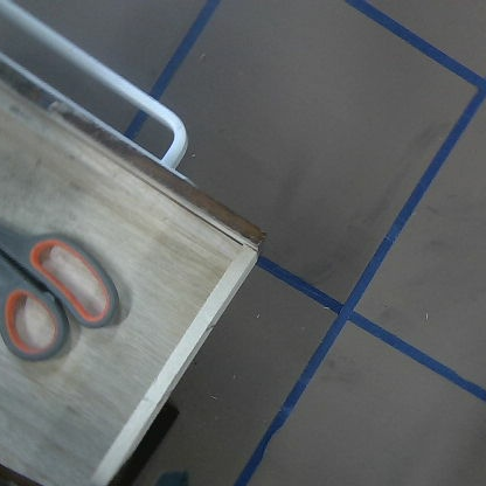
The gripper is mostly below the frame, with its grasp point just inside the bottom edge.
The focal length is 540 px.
Q1. In the gripper frame, what is the left/right and up/down move toward the handle at (49,35)?
[A] right by 0.173 m and up by 0.190 m [B] right by 0.173 m and down by 0.190 m [C] left by 0.173 m and down by 0.190 m [D] left by 0.173 m and up by 0.190 m
A1. D

Q2. How far in front of the tool tip does the handle at (49,35) sit along the gripper's pointing direction, ignoring sideways offset?
[A] 0.188 m [B] 0.387 m [C] 0.132 m [D] 0.270 m
A2. A

